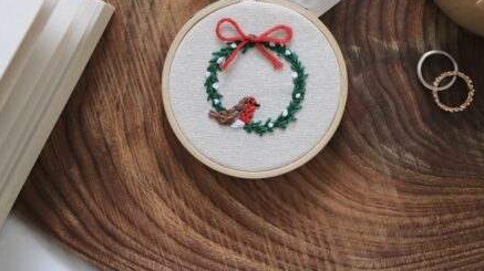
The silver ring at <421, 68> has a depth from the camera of 36.3 cm.
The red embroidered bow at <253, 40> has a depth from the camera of 35.2 cm.
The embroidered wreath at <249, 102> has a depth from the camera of 35.0 cm.
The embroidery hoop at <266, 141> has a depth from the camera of 35.0 cm.
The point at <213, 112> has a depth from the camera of 35.0 cm.
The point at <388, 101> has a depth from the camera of 36.3 cm.
